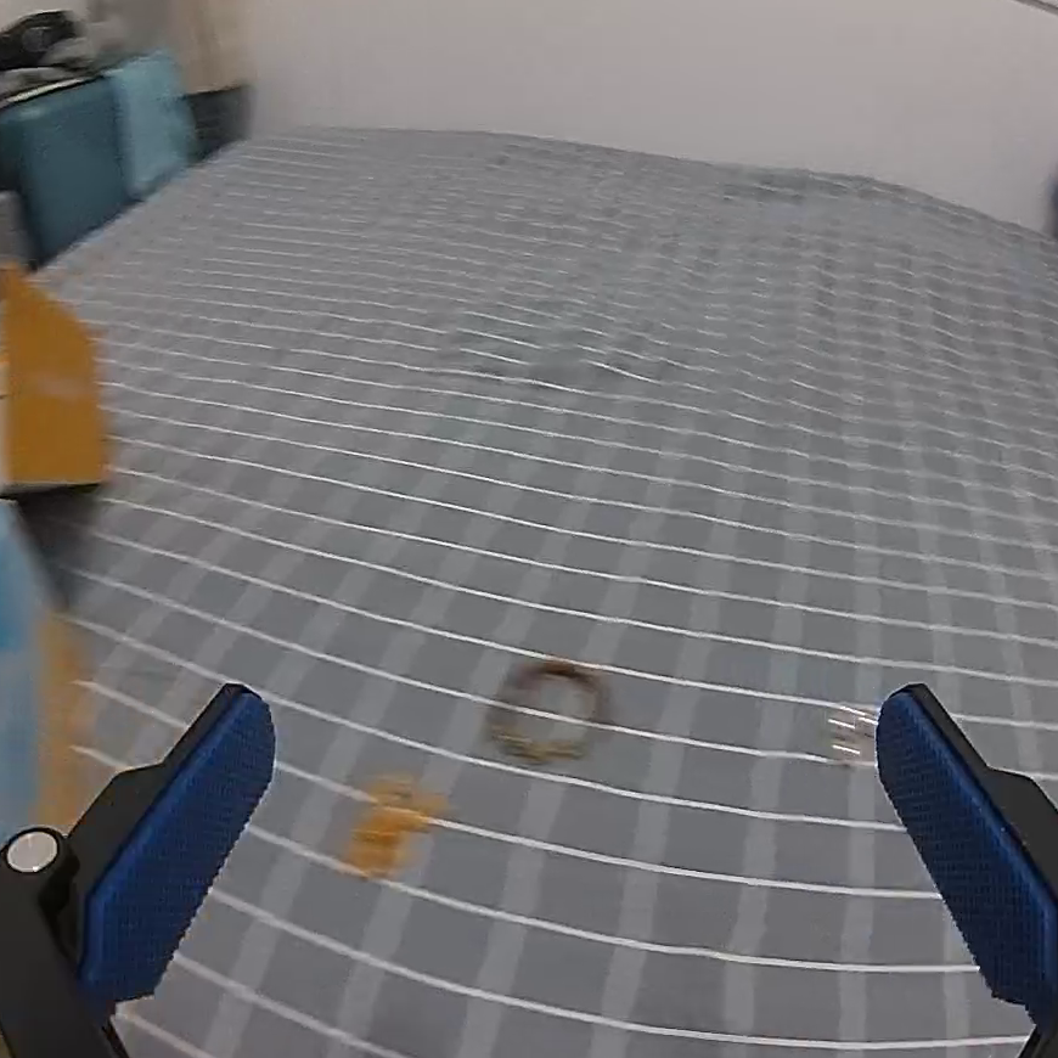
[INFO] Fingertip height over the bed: 8 inches
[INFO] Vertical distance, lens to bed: 12 inches
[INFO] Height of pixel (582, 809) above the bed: 0 inches
